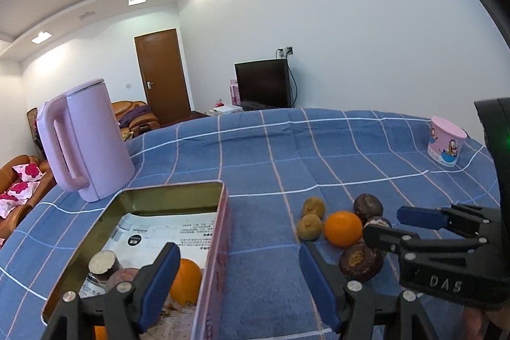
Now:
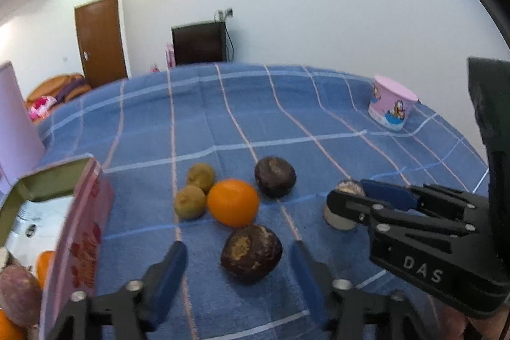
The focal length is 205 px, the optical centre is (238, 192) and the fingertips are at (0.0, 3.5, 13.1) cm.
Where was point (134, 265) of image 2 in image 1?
[266, 275]
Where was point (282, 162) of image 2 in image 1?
[373, 198]
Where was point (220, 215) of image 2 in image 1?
[333, 237]
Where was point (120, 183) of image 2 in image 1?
[239, 208]
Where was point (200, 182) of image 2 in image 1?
[316, 211]
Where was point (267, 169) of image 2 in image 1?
[364, 203]
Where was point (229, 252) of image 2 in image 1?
[346, 261]
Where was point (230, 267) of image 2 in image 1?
[346, 271]
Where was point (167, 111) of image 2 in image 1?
[265, 149]
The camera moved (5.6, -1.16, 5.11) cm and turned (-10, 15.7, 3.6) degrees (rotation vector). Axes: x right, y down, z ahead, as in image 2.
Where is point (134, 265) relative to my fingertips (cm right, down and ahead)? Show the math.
Match in image 1: (266, 275)
Lens distortion: too large to triangulate
Depth ≈ 13.2 cm
Right of the camera ≈ -7.8 cm
Down from the camera ≈ 5.4 cm
From the fingertips = (right, down, depth) - fingertips = (-7.8, 5.4, 13.2) - (0.0, 3.5, 13.1) = (-7.8, 1.9, 0.1) cm
Between the fingers? no
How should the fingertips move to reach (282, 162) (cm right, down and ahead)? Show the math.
Match in image 1: (373, 198)
Lens distortion: too large to triangulate
Depth ≈ 18.0 cm
Right of the camera = (x - centre x) · depth / focal length = (282 - 238) · 18.0 / 205 = 3.9 cm
Down from the camera = (y - centre y) · depth / focal length = (162 - 192) · 18.0 / 205 = -2.6 cm
From the fingertips = (right, down, depth) - fingertips = (3.9, -2.6, 18.0) - (0.0, 3.5, 13.1) = (3.9, -6.1, 4.9) cm
Between the fingers? no
